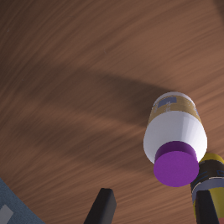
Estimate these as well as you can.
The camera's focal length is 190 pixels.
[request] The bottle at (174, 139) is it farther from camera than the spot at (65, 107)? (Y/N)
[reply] N.
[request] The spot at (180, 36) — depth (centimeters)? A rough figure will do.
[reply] 17 centimeters.
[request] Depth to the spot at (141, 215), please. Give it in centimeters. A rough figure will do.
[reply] 28 centimeters.
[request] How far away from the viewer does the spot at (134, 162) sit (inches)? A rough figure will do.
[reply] 10 inches.
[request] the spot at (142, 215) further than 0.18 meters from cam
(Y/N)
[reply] Y.
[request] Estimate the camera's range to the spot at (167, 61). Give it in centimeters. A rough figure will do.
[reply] 19 centimeters.
